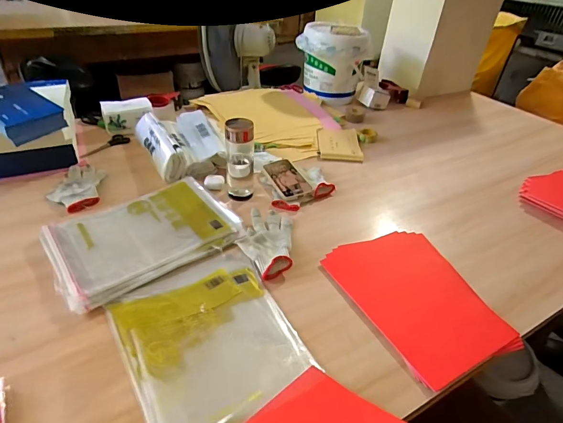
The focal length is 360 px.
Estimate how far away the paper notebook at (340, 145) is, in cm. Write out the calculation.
Edge pixels: (318, 146), (360, 147)
True size: about 13.5 cm
Size in the image = sqrt((360 - 318)^2 + (147 - 146)^2) = 42 px
Distance = focal length * true size / size in the image = 360 * 13.5 / 42 = 115.7 cm
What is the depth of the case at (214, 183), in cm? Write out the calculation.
Edge pixels: (203, 182), (225, 182)
True size: about 5.5 cm
Size in the image = 225 - 203 = 22 px
Distance = focal length * true size / size in the image = 360 * 5.5 / 22 = 90.0 cm
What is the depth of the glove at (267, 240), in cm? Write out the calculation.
Edge pixels: (269, 211), (268, 280)
True size: about 14.1 cm
Size in the image = sqrt((269 - 268)^2 + (280 - 211)^2) = 69 px
Distance = focal length * true size / size in the image = 360 * 14.1 / 69 = 73.6 cm
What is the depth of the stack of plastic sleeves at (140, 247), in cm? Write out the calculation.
Edge pixels: (55, 283), (241, 221)
True size: about 40.8 cm
Size in the image = sqrt((241 - 55)^2 + (283 - 221)^2) = 196 px
Distance = focal length * true size / size in the image = 360 * 40.8 / 196 = 74.9 cm
